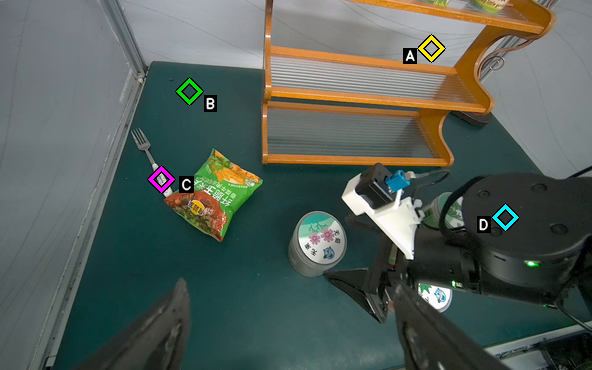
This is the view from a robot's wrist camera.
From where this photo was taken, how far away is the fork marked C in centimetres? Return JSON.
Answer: {"value_cm": 41.4}
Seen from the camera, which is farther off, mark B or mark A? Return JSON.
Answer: {"value": "mark A"}
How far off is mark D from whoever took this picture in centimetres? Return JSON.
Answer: {"value_cm": 15.6}
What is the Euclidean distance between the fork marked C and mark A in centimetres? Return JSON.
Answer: {"value_cm": 89.1}
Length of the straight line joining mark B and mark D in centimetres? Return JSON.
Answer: {"value_cm": 64.4}
